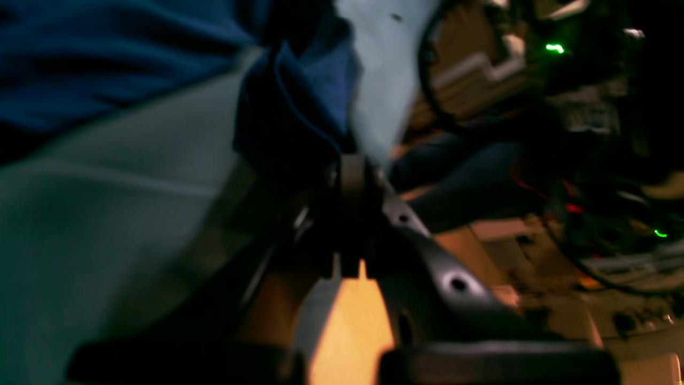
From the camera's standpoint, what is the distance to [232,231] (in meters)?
0.14

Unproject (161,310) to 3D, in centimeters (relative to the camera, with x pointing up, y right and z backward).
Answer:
(-4.2, -6.8, -10.5)

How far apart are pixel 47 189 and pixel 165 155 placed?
0.04 metres

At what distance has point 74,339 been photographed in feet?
0.28

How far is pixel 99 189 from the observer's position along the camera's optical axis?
101mm

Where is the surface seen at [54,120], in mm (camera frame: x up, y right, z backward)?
(25, -98, -95)

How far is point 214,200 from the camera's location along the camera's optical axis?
13.4 centimetres

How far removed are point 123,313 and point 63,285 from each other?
1.9cm

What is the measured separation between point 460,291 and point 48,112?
0.14 meters

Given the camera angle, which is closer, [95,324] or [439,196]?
[95,324]

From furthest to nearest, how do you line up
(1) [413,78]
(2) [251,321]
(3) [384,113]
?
(1) [413,78]
(3) [384,113]
(2) [251,321]

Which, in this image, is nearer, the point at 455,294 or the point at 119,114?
the point at 455,294

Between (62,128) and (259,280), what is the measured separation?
94 millimetres

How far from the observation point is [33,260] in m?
0.08

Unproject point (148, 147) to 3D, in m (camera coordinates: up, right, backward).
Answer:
(0.019, -0.081, -0.117)

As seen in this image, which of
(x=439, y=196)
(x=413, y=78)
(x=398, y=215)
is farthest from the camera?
(x=439, y=196)

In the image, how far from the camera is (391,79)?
13.88 inches

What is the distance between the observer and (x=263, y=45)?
0.577ft

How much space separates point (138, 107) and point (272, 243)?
0.306ft

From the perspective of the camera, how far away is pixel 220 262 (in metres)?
0.13

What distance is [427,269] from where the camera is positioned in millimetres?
64

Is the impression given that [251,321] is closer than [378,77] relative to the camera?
Yes

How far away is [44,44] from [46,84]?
0.046 feet
